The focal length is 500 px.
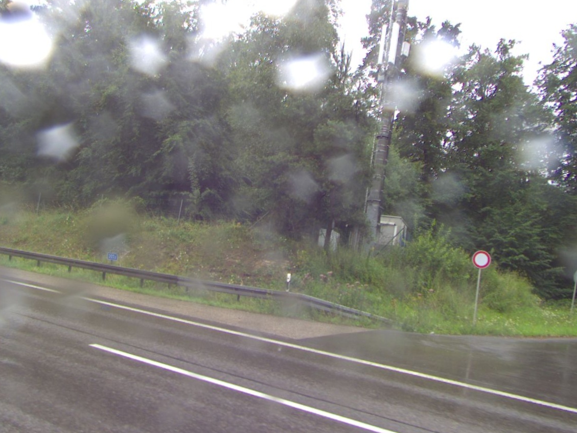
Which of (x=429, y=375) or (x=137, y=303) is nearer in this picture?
(x=429, y=375)

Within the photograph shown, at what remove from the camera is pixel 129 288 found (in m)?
17.4

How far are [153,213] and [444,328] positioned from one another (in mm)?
16401

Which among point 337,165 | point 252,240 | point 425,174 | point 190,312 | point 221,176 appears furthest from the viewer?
point 425,174

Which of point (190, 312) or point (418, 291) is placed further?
point (418, 291)

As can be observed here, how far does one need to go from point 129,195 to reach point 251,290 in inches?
542

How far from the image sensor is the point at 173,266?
19503 millimetres

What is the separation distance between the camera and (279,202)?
829 inches

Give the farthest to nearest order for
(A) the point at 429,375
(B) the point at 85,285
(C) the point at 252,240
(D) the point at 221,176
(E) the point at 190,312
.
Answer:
(D) the point at 221,176 → (C) the point at 252,240 → (B) the point at 85,285 → (E) the point at 190,312 → (A) the point at 429,375

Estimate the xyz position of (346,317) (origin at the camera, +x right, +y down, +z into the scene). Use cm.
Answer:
(178, 305, 1585)

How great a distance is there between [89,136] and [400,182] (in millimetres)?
21319

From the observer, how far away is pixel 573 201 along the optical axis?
44205 millimetres

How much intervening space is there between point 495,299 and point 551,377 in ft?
41.1

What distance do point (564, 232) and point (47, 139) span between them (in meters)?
42.0

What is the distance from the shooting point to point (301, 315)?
15709 millimetres

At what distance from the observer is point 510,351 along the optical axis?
1325 cm

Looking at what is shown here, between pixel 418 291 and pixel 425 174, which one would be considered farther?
pixel 425 174

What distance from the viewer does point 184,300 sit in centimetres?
1618

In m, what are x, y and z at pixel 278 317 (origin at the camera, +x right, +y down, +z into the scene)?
(-0.32, 2.91, 14.89)

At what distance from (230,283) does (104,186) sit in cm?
1457

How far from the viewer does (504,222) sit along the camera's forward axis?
43939 mm

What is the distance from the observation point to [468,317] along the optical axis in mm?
16949

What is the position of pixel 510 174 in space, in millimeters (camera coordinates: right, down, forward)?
(18511, -3272, 44598)
